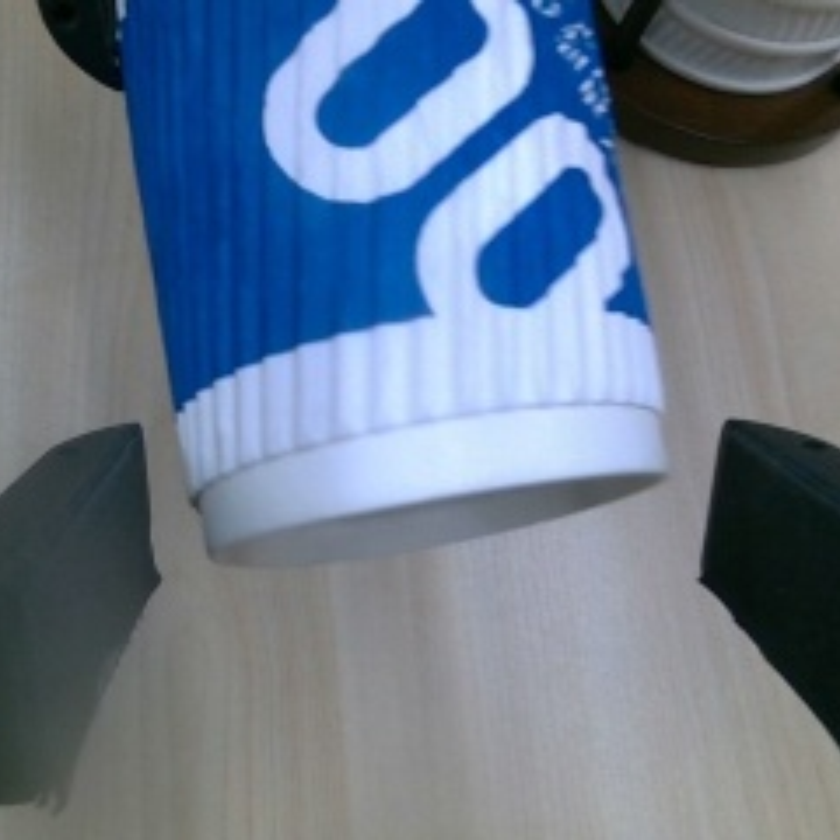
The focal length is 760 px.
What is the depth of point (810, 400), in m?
0.197
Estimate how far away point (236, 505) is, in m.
0.080
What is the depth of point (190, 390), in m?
0.085
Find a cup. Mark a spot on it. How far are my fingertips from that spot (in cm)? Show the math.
Where the fingertips would meet: pixel (419, 462), depth ~ 11.2 cm
Cup: pixel (404, 313), depth ~ 7.4 cm
Ahead = object depth - fingertip depth = 7.4 - 11.2 = -3.8 cm
Right of the fingertips ~ -0.4 cm
Down from the fingertips ~ -1.7 cm
Straight-line distance = sqrt(ahead**2 + right**2 + down**2) = sqrt((-3.8)**2 + (-0.4)**2 + (-1.7)**2) = 4.2 cm
